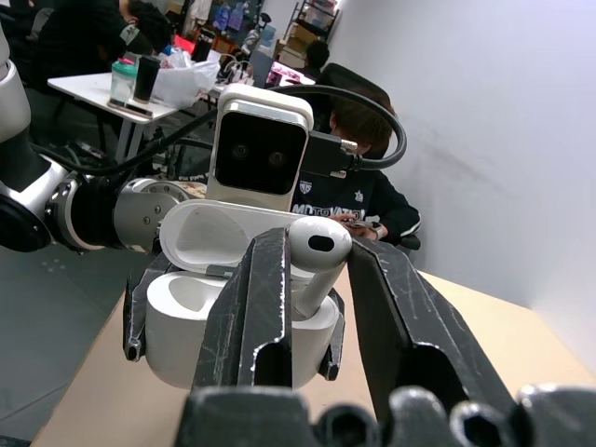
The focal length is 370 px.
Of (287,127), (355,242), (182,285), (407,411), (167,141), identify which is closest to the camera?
(407,411)

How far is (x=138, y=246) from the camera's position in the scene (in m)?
0.270

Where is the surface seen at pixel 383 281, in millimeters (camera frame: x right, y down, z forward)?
(18, 12, 72)

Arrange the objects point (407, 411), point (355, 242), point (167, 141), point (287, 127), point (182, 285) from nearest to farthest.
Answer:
point (407, 411) < point (355, 242) < point (182, 285) < point (287, 127) < point (167, 141)

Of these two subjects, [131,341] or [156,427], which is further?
[156,427]

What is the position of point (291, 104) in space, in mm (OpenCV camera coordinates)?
(-1, -54, 171)

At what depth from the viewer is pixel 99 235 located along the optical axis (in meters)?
0.276

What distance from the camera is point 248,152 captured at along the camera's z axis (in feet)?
0.564

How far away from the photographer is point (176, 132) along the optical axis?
0.237 meters

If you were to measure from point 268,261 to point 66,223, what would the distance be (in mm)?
254

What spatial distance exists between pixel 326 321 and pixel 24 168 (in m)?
0.264

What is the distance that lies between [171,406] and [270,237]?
0.264 metres

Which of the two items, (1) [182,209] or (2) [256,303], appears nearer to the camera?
(2) [256,303]

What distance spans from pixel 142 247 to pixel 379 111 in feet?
0.636

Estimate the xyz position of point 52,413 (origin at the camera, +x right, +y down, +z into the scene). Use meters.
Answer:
(-0.168, 0.133, 0.252)

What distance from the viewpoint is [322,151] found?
188 millimetres

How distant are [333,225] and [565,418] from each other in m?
0.065

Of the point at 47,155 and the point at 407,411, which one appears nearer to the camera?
the point at 407,411

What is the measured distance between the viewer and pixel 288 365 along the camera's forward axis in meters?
0.061

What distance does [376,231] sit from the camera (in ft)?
3.943

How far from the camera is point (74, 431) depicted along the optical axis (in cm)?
24.7

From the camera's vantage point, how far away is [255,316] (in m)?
0.062
